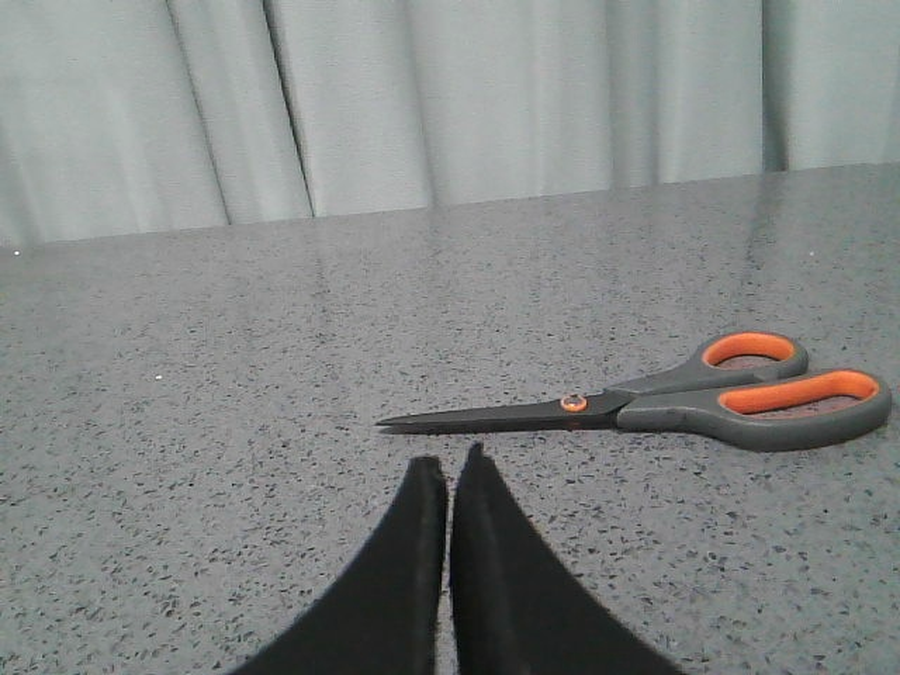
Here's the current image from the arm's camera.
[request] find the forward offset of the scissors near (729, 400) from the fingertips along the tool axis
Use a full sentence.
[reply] Measured along the approach axis, the fingertips are short of the scissors near (729, 400) by 14.6 centimeters.
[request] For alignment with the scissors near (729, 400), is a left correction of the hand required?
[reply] no
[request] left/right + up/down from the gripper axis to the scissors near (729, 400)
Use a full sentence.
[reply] The in-plane displacement from the gripper axis to the scissors near (729, 400) amounts to 11.2 centimeters to the right and 5.8 centimeters down.
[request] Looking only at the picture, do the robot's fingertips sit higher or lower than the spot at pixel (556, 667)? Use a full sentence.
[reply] The robot's fingertips are higher in the picture.
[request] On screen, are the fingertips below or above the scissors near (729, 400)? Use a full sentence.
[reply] In the photo, the fingertips are below the scissors near (729, 400).
